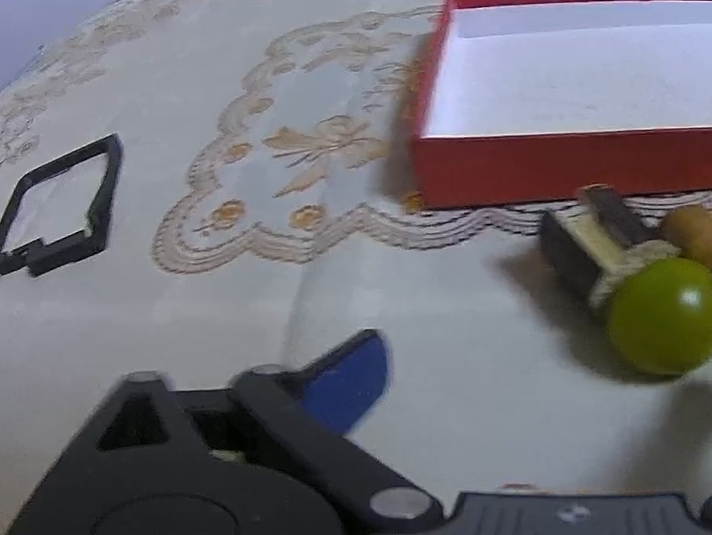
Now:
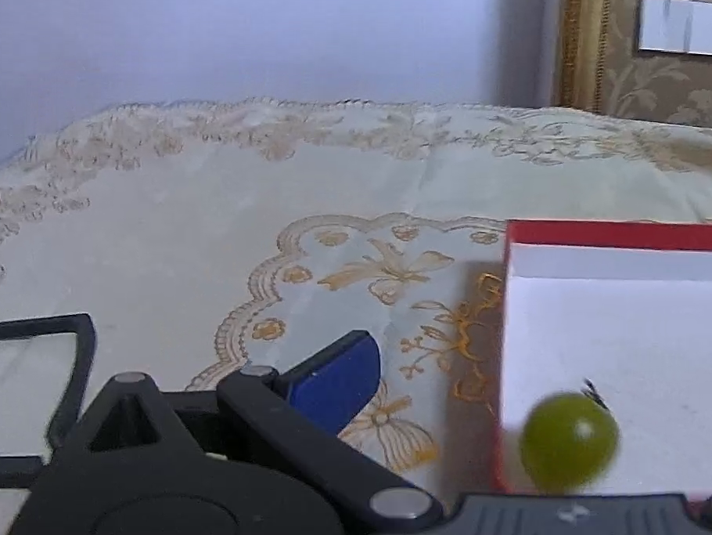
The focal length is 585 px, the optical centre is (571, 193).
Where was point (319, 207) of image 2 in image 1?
[300, 22]
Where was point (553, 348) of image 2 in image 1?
[486, 79]
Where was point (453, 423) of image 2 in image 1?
[400, 133]
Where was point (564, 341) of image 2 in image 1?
[495, 73]
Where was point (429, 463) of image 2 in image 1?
[379, 160]
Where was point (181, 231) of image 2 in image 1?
[186, 64]
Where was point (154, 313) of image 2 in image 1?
[169, 120]
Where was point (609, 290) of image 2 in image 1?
[539, 38]
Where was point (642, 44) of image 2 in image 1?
out of view
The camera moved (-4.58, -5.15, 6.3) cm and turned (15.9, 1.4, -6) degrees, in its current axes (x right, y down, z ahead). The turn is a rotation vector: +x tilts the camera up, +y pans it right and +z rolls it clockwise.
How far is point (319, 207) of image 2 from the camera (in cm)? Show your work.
Match in image 1: (300, 22)
Lens distortion: too large to triangulate
Depth by eye: about 39.0 cm
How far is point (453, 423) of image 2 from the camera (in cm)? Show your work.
Match in image 1: (400, 133)
Lens distortion: too large to triangulate
Depth by eye: about 21.4 cm
